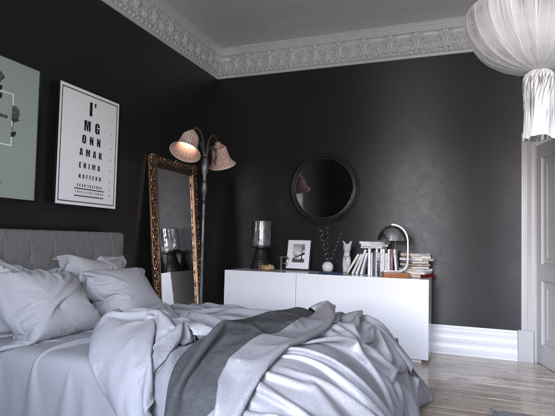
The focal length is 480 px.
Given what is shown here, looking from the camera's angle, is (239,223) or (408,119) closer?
(408,119)

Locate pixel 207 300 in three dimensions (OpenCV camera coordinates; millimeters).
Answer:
(-962, 1134, 6584)

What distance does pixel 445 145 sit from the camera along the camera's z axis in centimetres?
569

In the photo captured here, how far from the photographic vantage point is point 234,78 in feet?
22.1

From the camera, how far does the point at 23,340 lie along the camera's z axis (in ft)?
9.64

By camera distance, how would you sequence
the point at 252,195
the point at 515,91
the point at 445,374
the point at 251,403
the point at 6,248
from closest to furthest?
the point at 251,403
the point at 6,248
the point at 445,374
the point at 515,91
the point at 252,195

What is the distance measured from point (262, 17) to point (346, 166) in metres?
2.06

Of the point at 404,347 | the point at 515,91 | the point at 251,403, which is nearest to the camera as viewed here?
the point at 251,403

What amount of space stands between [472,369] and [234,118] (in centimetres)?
431

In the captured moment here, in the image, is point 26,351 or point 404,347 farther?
point 404,347

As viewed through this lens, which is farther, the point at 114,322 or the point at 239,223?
the point at 239,223

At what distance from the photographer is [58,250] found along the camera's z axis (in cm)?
392

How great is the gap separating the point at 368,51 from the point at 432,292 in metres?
3.07

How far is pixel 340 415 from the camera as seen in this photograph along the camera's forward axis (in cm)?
213

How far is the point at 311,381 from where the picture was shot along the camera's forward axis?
2.25 meters

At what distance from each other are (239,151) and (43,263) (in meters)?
3.41

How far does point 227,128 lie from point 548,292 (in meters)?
4.42

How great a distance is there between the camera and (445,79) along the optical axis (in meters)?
5.72

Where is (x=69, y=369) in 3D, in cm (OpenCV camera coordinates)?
(-116, 84, 266)

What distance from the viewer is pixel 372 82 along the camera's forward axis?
6037mm

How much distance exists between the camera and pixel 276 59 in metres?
6.46

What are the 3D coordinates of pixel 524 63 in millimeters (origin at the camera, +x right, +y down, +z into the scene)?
(1349, -842, 2626)

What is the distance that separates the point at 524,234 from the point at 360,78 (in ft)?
8.83
